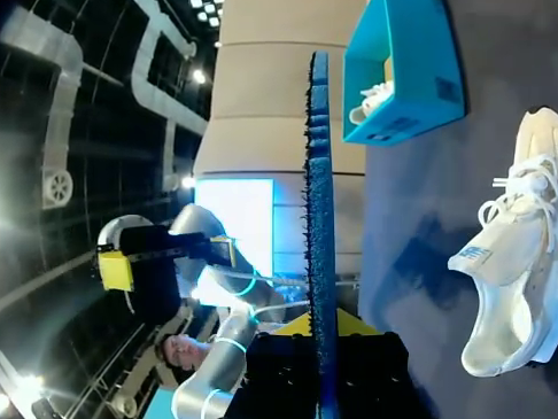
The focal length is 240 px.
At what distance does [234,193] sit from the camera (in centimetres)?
190.2

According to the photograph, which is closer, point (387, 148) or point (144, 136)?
point (387, 148)

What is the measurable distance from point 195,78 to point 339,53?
5537 millimetres

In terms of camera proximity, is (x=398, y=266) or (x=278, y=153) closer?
(x=398, y=266)

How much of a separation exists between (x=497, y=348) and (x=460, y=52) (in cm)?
46.7

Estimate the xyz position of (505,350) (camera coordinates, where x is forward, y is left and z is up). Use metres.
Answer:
(0.124, -0.211, -0.139)

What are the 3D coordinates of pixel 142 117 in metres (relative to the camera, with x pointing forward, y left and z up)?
(5.220, 3.607, 2.331)

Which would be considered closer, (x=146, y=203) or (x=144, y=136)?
(x=144, y=136)

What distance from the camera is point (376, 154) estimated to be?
0.760 meters

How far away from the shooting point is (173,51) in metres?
5.313

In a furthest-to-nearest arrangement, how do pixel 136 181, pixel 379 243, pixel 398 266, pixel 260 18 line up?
1. pixel 136 181
2. pixel 260 18
3. pixel 379 243
4. pixel 398 266

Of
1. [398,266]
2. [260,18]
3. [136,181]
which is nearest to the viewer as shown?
[398,266]

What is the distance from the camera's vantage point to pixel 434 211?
411 mm

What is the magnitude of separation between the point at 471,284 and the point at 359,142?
48.0cm

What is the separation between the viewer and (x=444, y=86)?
0.955 feet

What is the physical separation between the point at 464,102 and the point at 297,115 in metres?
2.043

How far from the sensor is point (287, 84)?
2130 millimetres

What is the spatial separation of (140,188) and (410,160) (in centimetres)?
643.2

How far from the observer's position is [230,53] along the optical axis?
2.078 m

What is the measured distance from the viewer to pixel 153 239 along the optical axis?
0.253m

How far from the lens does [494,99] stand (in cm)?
22.0

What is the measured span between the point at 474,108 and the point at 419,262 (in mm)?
348

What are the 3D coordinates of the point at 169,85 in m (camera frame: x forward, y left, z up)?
(5.665, 3.227, 3.416)
